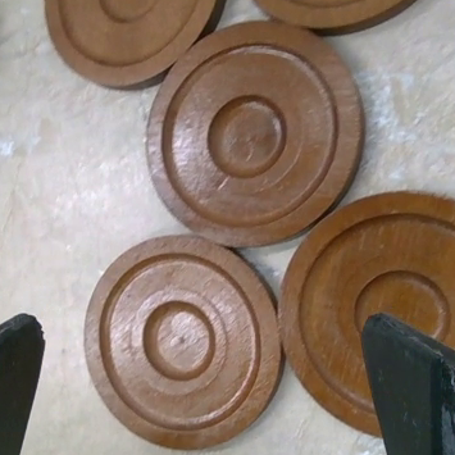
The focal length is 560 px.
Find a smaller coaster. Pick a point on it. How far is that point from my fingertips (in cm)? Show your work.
Where the fingertips would meet: at (201, 323), depth ≈ 15.0 cm
Smaller coaster: at (180, 324), depth ≈ 28.8 cm
Ahead = object depth - fingertip depth = 28.8 - 15.0 = 13.8 cm
Right of the fingertips ≈ -1.3 cm
Down from the fingertips ≈ 1.5 cm
Distance = sqrt(ahead^2 + right^2 + down^2) = sqrt(13.8^2 + (-1.3)^2 + 1.5^2) = 13.9 cm
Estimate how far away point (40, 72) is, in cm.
33.1
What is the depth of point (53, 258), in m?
0.328
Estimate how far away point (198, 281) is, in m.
0.281
